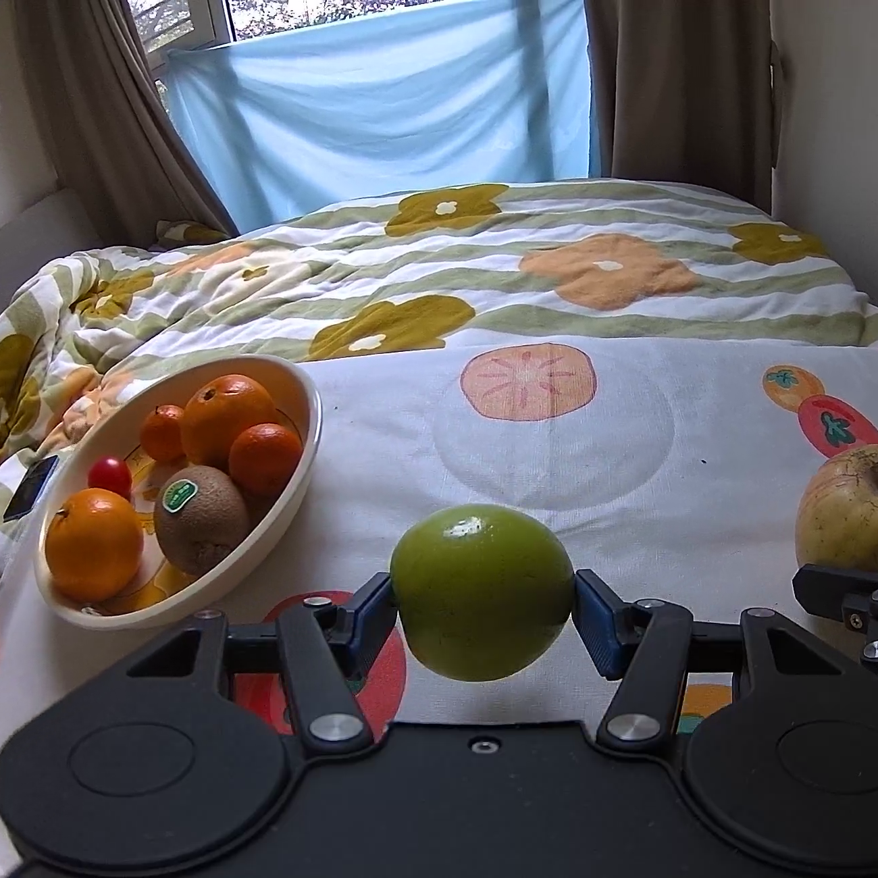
**Question:** If the green apple were moved to the other side of the cherry tomato at x=109, y=473, which way would it travel in the picture, left or right?
A: left
B: right
**Answer:** A: left

**Question:** If x increases rightward in the image, is the image x of the kiwi minus the image x of the green apple positive or negative?
A: negative
B: positive
**Answer:** A: negative

**Question:** Suppose the picture is shown in a mirror. Does the cream bowl at x=292, y=494 then appear on the left?
A: no
B: yes
**Answer:** A: no

**Question:** If a sonar at the camera pinged, whose echo would come back first, the green apple or the kiwi?
A: the kiwi
B: the green apple
**Answer:** B: the green apple

